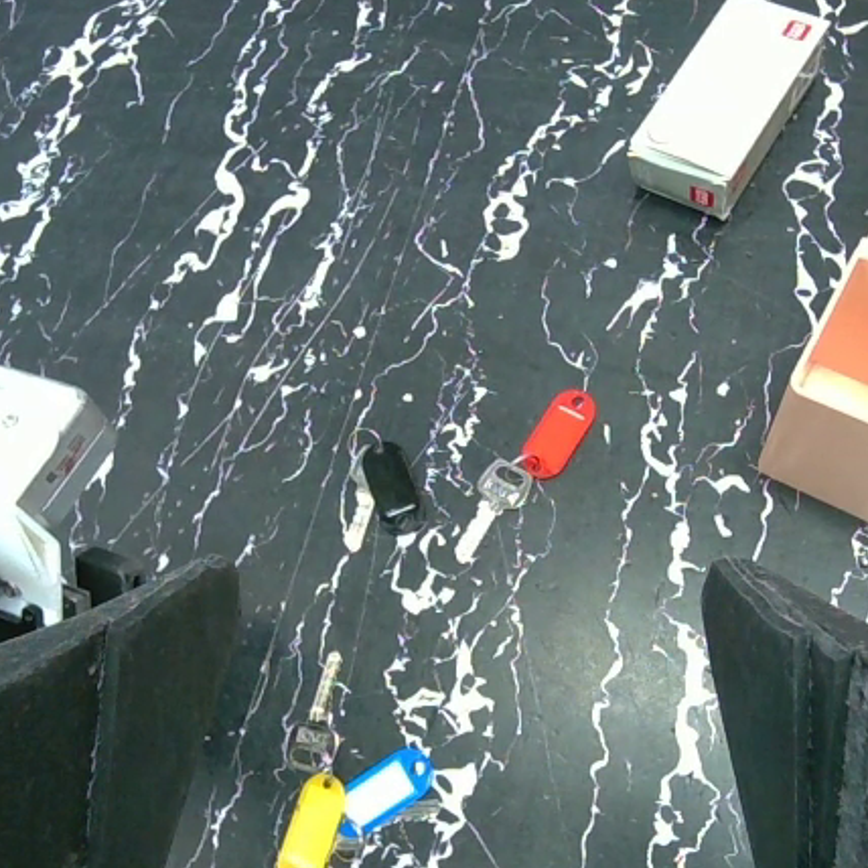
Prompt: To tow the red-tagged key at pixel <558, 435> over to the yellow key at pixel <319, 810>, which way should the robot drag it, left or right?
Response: Left.

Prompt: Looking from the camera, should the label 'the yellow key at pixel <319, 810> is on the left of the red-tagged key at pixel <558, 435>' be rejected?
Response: No.

